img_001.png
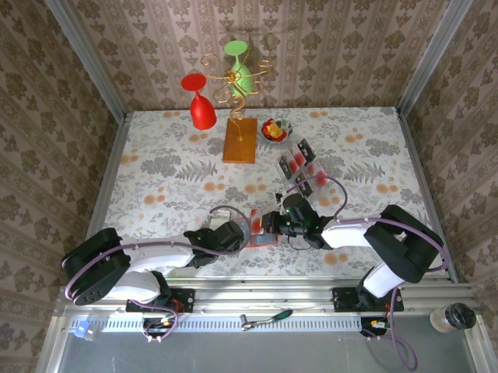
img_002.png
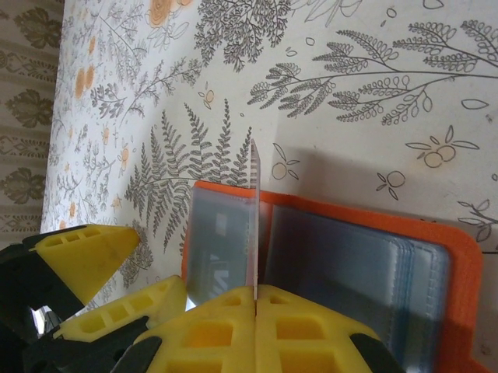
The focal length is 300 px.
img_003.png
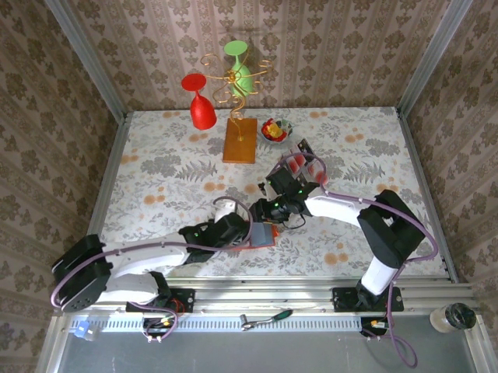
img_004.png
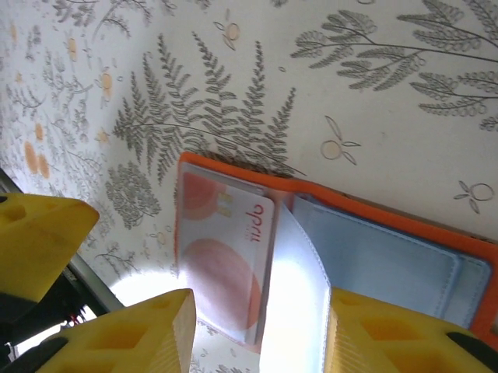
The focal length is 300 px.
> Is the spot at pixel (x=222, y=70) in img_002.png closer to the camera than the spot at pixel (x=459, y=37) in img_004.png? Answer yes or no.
No
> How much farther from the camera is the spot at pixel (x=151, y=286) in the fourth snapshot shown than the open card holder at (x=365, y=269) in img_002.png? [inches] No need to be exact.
6 inches
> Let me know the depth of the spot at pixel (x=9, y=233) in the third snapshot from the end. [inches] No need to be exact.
22 inches
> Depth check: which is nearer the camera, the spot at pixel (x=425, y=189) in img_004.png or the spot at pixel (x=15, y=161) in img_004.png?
The spot at pixel (x=425, y=189) in img_004.png
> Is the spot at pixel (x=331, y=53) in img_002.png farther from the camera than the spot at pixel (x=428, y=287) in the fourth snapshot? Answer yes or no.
Yes
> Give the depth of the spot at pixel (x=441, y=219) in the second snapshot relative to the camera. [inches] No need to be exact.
4 inches
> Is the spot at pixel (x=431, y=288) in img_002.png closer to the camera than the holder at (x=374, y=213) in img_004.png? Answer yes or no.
Yes
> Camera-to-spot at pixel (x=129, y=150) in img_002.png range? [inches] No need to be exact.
10 inches
